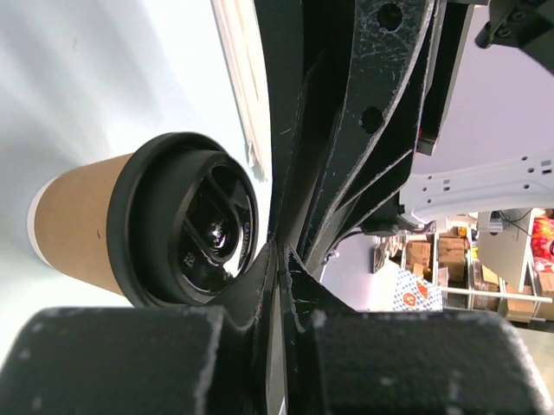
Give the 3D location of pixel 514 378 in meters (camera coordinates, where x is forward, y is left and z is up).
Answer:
(0.031, -0.021, -0.015)

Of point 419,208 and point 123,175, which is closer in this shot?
point 123,175

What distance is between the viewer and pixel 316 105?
0.133 metres

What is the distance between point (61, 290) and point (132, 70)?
0.490 feet

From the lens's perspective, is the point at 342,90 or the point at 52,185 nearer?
the point at 342,90

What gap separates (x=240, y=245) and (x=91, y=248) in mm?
66

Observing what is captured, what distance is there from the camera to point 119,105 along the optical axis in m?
0.222

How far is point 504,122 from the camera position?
67.1 cm

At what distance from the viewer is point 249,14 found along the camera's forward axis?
339 mm

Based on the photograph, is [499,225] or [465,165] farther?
[499,225]

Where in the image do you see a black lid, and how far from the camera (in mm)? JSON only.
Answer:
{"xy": [186, 229], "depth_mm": 135}

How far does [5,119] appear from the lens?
0.165m

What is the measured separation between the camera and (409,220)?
475mm

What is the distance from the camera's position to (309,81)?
12.6cm

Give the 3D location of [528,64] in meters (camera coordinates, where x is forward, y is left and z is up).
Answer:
(0.586, -0.435, 0.256)

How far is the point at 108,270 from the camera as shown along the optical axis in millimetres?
135

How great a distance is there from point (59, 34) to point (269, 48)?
13.9 cm

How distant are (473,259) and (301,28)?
15.495ft
